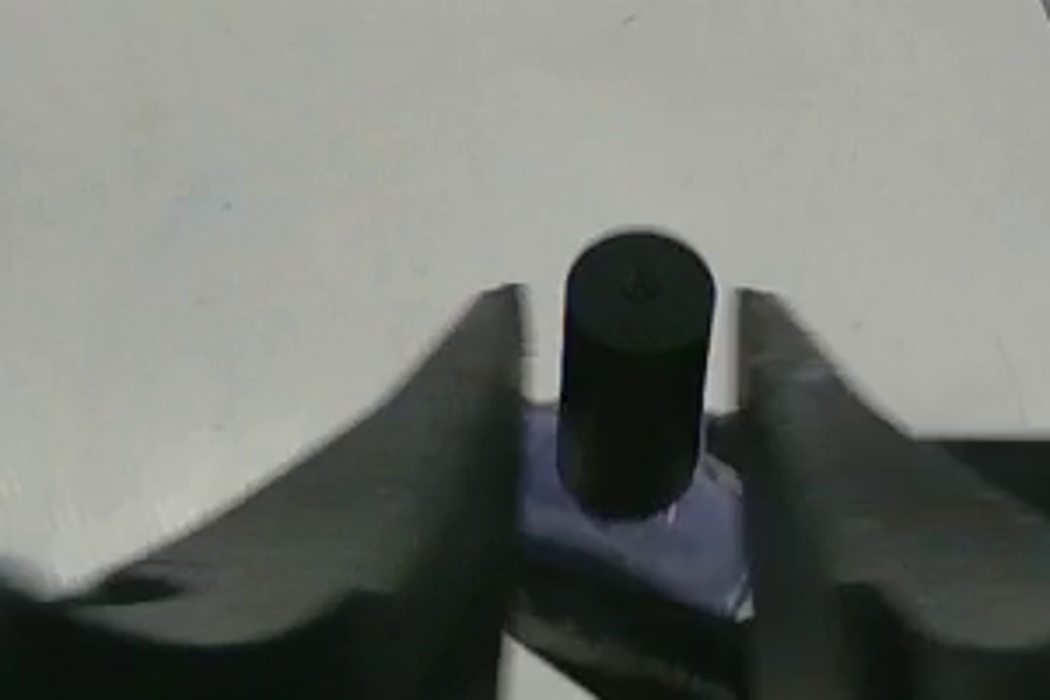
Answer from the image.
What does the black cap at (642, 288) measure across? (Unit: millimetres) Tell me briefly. Just about 14 mm.
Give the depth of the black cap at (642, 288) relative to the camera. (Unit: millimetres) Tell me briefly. 134 mm from the camera.
